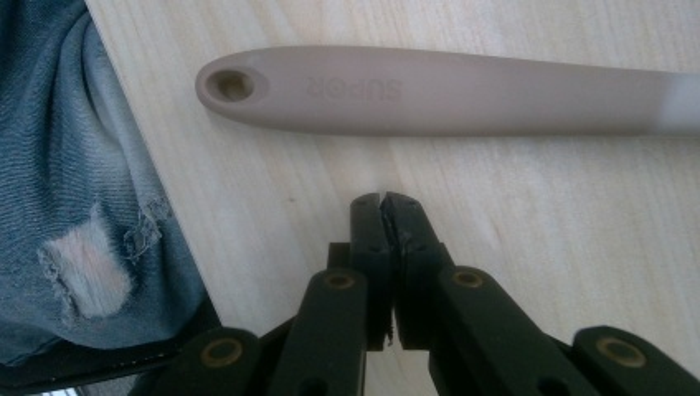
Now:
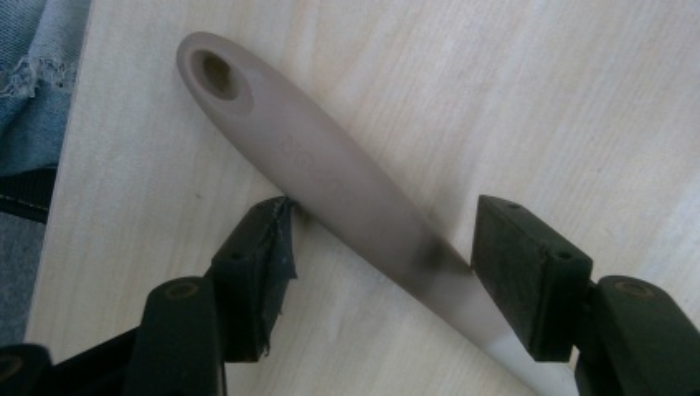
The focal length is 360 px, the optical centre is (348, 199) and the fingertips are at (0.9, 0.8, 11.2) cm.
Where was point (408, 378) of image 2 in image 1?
[607, 235]
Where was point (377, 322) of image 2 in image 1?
[525, 199]
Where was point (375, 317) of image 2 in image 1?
[520, 196]
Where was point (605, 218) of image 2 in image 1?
out of view
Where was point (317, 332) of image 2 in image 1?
[477, 247]
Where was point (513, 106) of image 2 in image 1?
out of view
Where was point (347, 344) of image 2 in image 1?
[514, 240]
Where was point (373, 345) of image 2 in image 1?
[541, 224]
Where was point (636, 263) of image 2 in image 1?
out of view
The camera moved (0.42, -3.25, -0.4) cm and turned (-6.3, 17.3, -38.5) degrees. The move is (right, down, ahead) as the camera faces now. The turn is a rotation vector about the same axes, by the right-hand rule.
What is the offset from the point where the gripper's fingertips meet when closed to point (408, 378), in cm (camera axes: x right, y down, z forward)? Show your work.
Same point in image 1: (607, 235)
Lens distortion: small
With the camera's turn undone = (607, 235) rotated by (6.3, -17.3, 38.5) degrees = (419, 294)
Shift in y = 294 - 378 = -84 px
Pixels from centre = 294 - 199 = 95 px
Depth = (focal length * move down - pixels from centre * move ahead) / shift = (360 * (-3.25) - 95 * (-0.4)) / (-84) = (-1170 - (-38)) / (-84) = -1132 / (-84) = 13.5 cm
Right of the camera = (x - centre x) * depth / focal length = (408 - 348) * 13.5 / 360 = 2.2 cm
Down from the camera = (y - centre y) * depth / focal length = (378 - 199) * 13.5 / 360 = 6.7 cm
Offset = (right, down, depth) - fingertips = (2.2, 6.7, 13.5) - (0.9, 0.8, 11.2) = (1.3, 5.9, 2.3) cm
Between the fingers? no
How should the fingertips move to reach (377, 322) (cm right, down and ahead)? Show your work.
Same point in image 1: (525, 199)
Lens distortion: small
With the camera's turn undone = (525, 199) rotated by (6.3, -17.3, 38.5) degrees = (389, 230)
Shift in y = 230 - 322 = -92 px
Pixels from centre = 230 - 199 = 31 px
Depth = (focal length * move down - pixels from centre * move ahead) / shift = (360 * (-3.25) - 31 * (-0.4)) / (-92) = (-1170 - (-12.4)) / (-92) = -1157.6 / (-92) = 12.6 cm
Right of the camera = (x - centre x) * depth / focal length = (377 - 348) * 12.6 / 360 = 1.0 cm
Down from the camera = (y - centre y) * depth / focal length = (322 - 199) * 12.6 / 360 = 4.3 cm
Offset = (right, down, depth) - fingertips = (1.0, 4.3, 12.6) - (0.9, 0.8, 11.2) = (0.1, 3.5, 1.4) cm
Between the fingers? no
